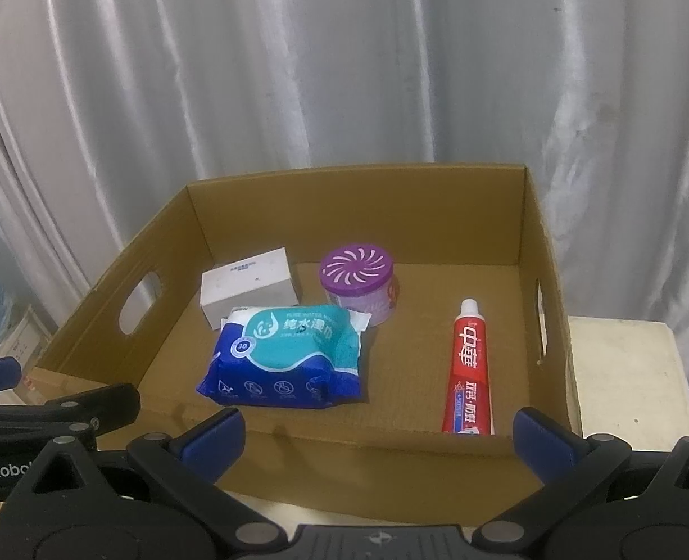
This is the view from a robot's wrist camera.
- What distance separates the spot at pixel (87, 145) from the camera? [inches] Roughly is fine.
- 23 in
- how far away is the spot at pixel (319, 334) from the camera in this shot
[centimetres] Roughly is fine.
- 34 cm
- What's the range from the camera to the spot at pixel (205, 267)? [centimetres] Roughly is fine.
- 54 cm
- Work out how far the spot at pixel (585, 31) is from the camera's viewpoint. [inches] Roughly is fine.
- 14 in
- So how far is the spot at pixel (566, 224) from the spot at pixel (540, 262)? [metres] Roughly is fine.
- 0.26 m
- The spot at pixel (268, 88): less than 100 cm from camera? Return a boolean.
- True
